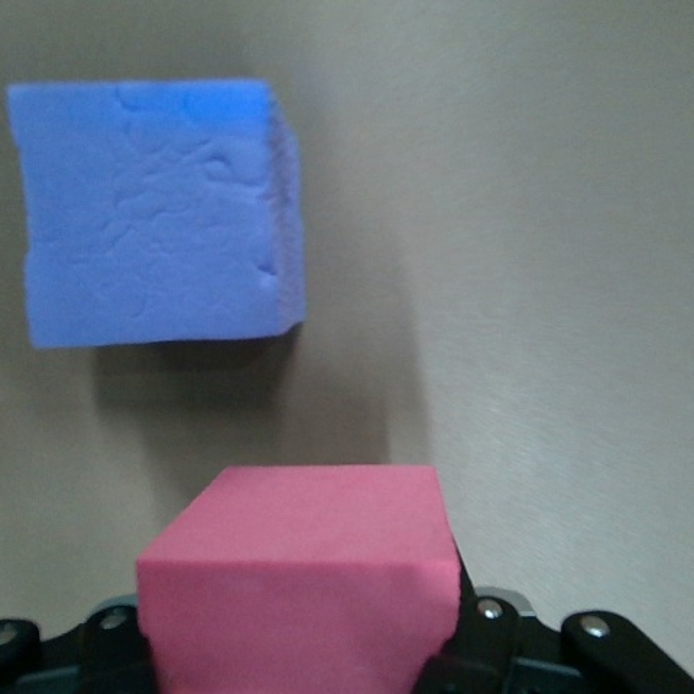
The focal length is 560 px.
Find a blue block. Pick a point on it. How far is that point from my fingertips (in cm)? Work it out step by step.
Where the fingertips would meet: at (323, 552), depth ≈ 16.4 cm
Blue block: at (162, 184), depth ≈ 12.8 cm
Forward = object depth − fingertip depth = 12.8 − 16.4 = -3.6 cm
Right of the fingertips ≈ -3.5 cm
Down from the fingertips ≈ -9.8 cm
Total distance = √(forward² + right² + down²) = √((-3.6)² + (-3.5)² + (-9.8)²) = 11.0 cm
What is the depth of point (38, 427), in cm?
19.3
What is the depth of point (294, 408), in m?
0.192
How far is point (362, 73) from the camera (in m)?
0.181
